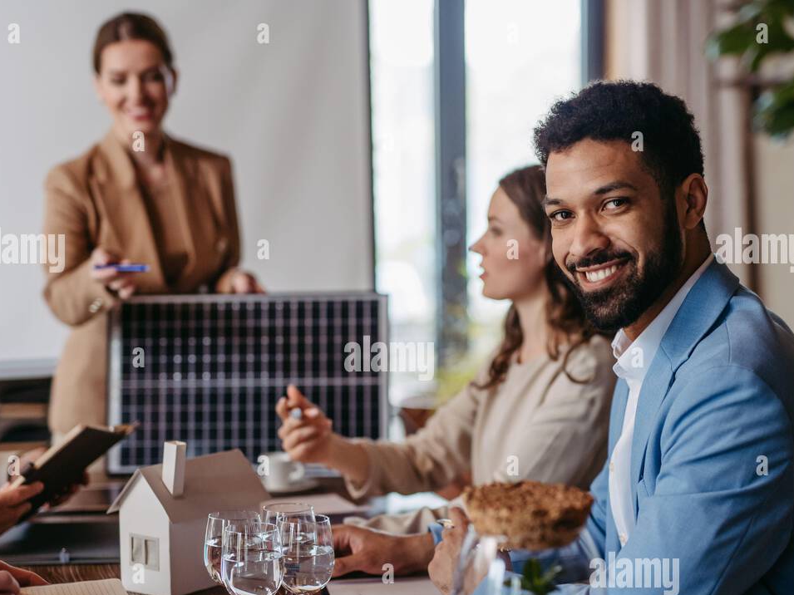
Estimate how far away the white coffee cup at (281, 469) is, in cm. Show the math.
Opposite edges: (257, 471), (304, 471)
Real size ~ 11.5 cm
Size in pixels = 304 - 257 = 47 px
Focal length ~ 980 px
Depth = focal length * real size / size in pixels = 980 * 11.5 / 47 = 239.8 cm
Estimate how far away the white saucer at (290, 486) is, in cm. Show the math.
Opposite edges: (264, 486), (319, 485)
Real size ~ 13.4 cm
Size in pixels = sqrt((319 - 264)**2 + (486 - 485)**2) = 55 px
Depth = focal length * real size / size in pixels = 980 * 13.4 / 55 = 238.8 cm
